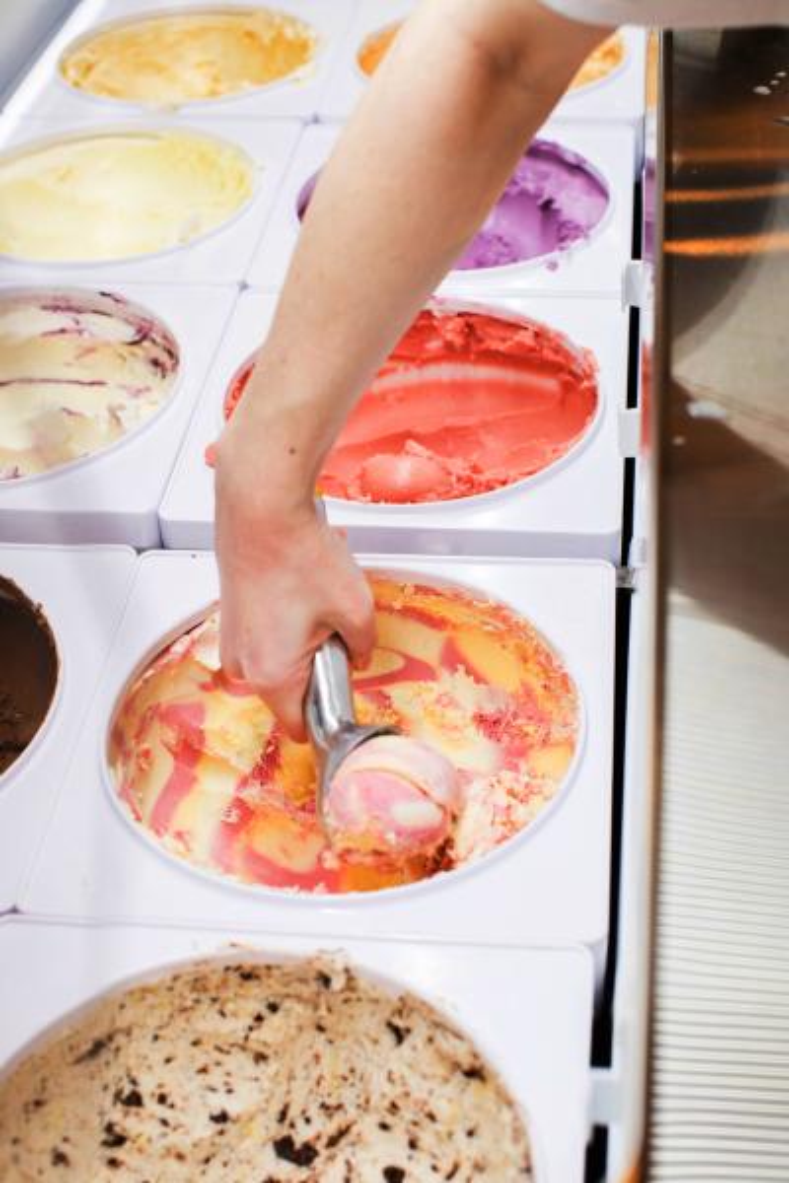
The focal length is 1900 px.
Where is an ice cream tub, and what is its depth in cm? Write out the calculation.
Position in the image: (417, 907)
Opposite edges: (54, 821), (610, 746)
Span in the image = sqrt((610 - 54)^2 + (821 - 746)^2) = 561 px
Actual span: about 26.8 cm
Depth = focal length * actual span / span in the image = 1900 * 26.8 / 561 = 90.8 cm
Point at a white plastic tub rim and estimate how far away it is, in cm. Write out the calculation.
Position in the image: (348, 896)
Opposite edges: (107, 793), (576, 769)
Span in the image = sqrt((576 - 107)^2 + (793 - 769)^2) = 470 px
Actual span: about 21.9 cm
Depth = focal length * actual span / span in the image = 1900 * 21.9 / 470 = 88.5 cm
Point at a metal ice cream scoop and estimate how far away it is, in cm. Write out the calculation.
Position in the image: (334, 716)
Opposite edges: (326, 829), (334, 635)
Span in the image = sqrt((334 - 326)^2 + (829 - 635)^2) = 194 px
Actual span: about 9.2 cm
Depth = focal length * actual span / span in the image = 1900 * 9.2 / 194 = 90.1 cm
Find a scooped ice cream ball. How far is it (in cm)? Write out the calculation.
Position in the image: (391, 799)
Opposite edges: (328, 827), (456, 773)
Span in the image = sqrt((456 - 328)^2 + (827 - 773)^2) = 139 px
Actual span: about 6.6 cm
Depth = focal length * actual span / span in the image = 1900 * 6.6 / 139 = 90.2 cm
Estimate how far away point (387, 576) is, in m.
1.075
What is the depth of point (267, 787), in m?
1.006
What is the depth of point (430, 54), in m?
0.754
